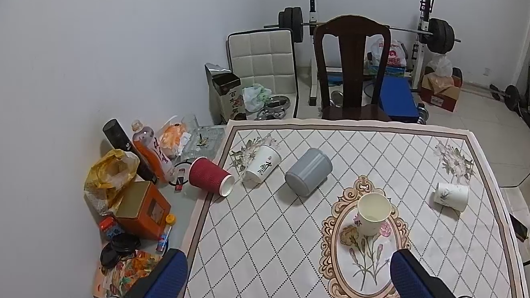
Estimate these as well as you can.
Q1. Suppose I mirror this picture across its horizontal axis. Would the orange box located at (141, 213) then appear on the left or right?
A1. Left

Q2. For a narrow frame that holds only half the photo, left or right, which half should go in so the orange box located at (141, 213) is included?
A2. Left

